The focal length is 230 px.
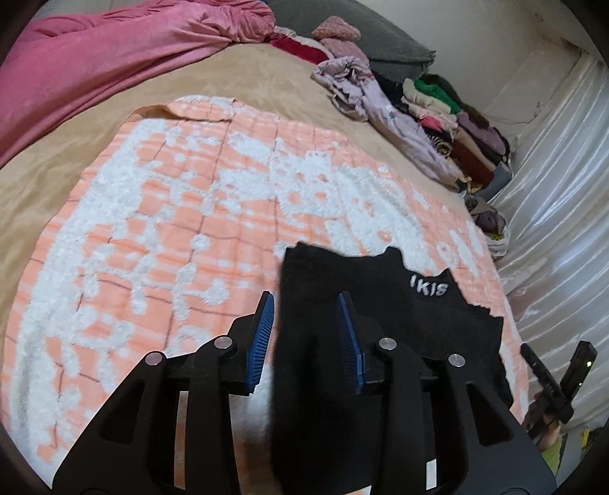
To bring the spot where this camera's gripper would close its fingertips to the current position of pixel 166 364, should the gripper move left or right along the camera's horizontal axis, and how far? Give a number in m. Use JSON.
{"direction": "left", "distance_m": 0.047}

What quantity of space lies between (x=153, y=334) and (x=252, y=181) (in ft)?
0.660

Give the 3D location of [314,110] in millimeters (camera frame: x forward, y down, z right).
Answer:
(528, -337, 26)

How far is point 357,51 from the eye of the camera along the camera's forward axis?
109.3 centimetres

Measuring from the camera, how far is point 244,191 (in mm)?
255

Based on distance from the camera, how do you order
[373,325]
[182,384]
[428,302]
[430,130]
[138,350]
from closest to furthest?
[182,384] → [373,325] → [138,350] → [428,302] → [430,130]

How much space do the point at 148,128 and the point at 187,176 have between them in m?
0.119

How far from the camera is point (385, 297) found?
22.3 cm

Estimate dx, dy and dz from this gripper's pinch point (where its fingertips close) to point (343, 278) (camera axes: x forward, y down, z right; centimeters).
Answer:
(8.4, -0.2, 3.7)

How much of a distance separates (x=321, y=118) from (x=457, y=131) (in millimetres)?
1388

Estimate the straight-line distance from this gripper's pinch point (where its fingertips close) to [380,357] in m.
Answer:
0.067

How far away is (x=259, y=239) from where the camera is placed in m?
0.226

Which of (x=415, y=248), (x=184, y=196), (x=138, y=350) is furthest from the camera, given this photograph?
(x=415, y=248)

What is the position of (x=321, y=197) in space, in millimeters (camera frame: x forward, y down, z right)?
(311, -61, 24)

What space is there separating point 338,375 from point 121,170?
0.287 meters

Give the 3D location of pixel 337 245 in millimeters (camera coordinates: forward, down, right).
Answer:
(272, 3, 39)

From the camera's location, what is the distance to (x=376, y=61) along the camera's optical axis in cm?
130.5

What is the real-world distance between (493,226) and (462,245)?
115.4cm

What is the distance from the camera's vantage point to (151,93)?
0.297 meters

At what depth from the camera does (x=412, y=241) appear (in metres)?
0.364

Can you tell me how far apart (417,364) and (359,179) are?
14.00 inches

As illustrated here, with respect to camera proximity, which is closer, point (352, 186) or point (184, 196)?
point (184, 196)

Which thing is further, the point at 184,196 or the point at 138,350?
the point at 184,196

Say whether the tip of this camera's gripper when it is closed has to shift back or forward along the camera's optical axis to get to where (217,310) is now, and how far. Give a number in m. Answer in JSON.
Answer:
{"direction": "forward", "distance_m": 0.034}

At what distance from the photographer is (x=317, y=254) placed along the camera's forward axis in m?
0.220

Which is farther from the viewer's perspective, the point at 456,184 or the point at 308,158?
the point at 456,184

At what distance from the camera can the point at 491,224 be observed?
1216mm
